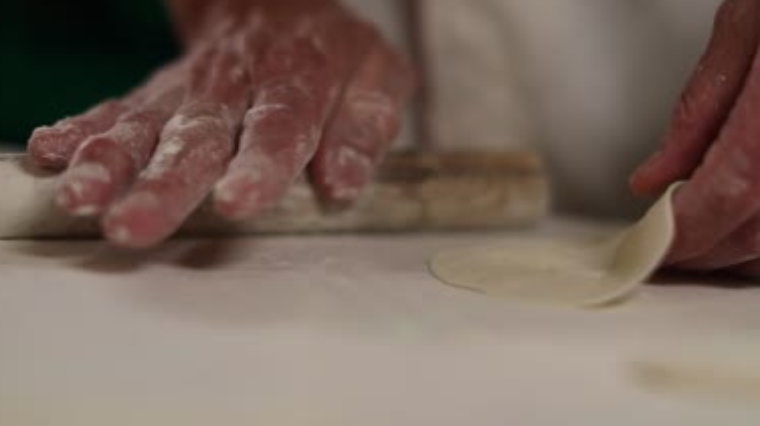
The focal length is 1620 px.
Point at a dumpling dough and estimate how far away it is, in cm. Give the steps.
Position in the image: (564, 263)
Endpoints: (439, 279), (672, 243)
Size in pixels = √((672 - 439)² + (279 - 243)²) = 236 px
Real size ≈ 7.6 cm
Distance = focal length · real size / size in pixels = 1620 · 7.6 / 236 = 52.2 cm
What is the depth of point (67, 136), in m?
0.53
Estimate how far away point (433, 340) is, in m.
0.46
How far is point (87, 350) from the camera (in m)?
0.45
